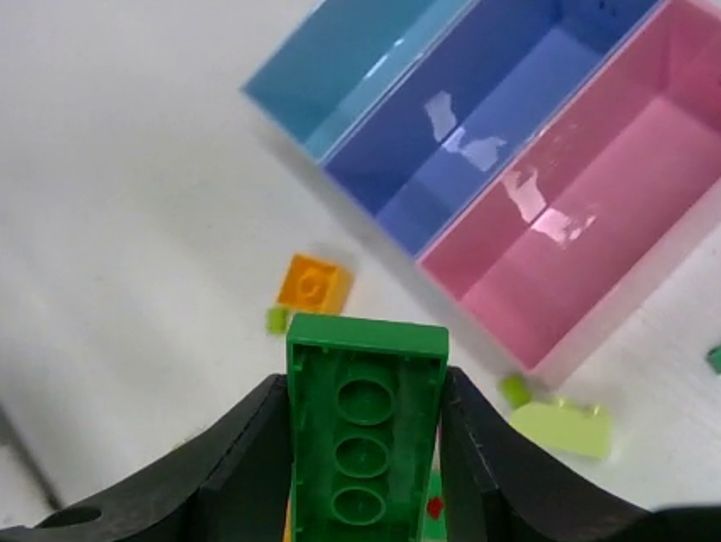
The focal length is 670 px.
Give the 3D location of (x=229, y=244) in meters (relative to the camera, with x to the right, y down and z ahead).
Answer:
(-0.085, -0.017, 0.439)

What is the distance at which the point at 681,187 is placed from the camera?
0.331 meters

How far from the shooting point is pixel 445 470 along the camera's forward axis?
4.86 inches

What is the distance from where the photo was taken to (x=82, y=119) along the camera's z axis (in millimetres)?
528

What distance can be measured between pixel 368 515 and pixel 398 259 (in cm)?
24.4

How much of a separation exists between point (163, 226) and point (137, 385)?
4.28 inches

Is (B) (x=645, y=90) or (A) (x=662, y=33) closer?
(A) (x=662, y=33)

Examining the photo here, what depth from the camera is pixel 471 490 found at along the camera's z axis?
0.086 meters

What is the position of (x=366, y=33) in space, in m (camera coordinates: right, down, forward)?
(0.004, -0.141, 0.402)

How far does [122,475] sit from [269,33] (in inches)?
12.25

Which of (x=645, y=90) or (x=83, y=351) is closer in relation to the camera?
(x=645, y=90)

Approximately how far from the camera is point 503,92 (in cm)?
38.5

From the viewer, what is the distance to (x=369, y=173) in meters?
0.365

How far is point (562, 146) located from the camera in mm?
318

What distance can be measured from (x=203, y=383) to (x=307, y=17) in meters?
0.224

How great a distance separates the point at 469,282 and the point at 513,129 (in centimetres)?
9.3

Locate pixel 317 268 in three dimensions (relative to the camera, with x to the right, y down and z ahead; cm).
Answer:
(-2.5, -0.1, 39.2)

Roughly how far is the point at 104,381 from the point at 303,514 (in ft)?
1.111

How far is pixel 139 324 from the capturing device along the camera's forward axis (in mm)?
452

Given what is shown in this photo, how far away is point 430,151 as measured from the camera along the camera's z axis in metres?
0.388

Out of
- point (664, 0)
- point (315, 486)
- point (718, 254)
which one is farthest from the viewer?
point (718, 254)

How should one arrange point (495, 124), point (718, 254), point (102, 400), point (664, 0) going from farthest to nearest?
point (102, 400) → point (495, 124) → point (718, 254) → point (664, 0)

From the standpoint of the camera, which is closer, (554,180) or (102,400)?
(554,180)
